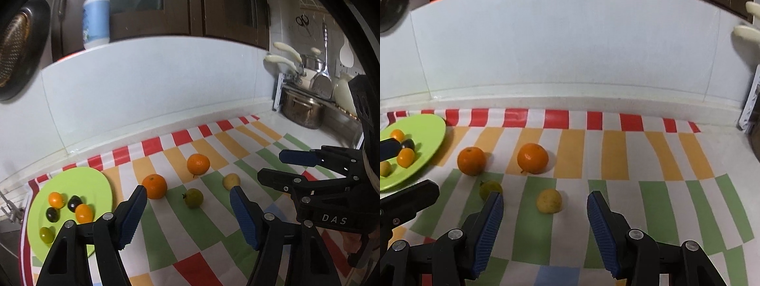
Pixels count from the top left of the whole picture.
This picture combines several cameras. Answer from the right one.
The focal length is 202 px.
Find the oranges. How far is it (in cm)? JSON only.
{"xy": [472, 160], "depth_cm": 25.2}
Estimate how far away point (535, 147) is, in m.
0.255
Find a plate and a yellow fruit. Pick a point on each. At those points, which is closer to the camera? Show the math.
Plate: at (424, 125), depth ≈ 35.7 cm
Yellow fruit: at (549, 200), depth ≈ 20.4 cm
Compare the depths: 20.4 < 35.7
Closer: yellow fruit
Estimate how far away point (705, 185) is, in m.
0.214
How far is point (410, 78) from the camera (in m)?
0.363
